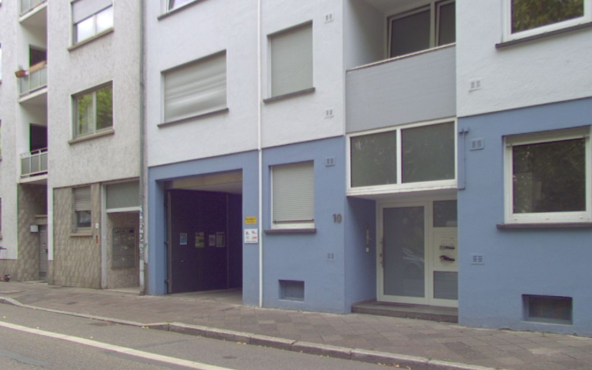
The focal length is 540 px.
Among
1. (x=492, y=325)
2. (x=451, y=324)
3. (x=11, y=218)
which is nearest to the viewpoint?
(x=492, y=325)

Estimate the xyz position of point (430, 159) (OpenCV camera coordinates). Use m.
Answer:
(2.33, -0.41, 9.49)

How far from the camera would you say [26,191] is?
19247 millimetres

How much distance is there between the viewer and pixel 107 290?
608 inches

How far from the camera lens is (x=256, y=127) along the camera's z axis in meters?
11.8

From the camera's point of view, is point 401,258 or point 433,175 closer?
point 433,175

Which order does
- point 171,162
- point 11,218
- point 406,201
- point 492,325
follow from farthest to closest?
point 11,218
point 171,162
point 406,201
point 492,325

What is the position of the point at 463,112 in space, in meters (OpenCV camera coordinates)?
(2.71, -1.13, 8.97)

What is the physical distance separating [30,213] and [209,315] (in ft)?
38.0

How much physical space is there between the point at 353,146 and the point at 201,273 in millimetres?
6659

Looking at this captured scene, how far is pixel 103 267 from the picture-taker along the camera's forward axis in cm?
1552

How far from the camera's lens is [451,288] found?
33.1 ft

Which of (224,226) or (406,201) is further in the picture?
(224,226)

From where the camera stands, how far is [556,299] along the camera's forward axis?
800 centimetres

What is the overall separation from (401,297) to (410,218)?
5.10 feet

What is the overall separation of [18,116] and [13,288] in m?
6.13

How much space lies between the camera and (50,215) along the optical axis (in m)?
17.4

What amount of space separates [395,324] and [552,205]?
121 inches

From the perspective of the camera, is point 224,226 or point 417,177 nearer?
point 417,177

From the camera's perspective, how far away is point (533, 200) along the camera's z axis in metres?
8.88

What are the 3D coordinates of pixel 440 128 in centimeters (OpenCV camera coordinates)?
(247, -92, 938)

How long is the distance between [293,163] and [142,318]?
4.45 meters

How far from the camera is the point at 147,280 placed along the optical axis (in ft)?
45.7
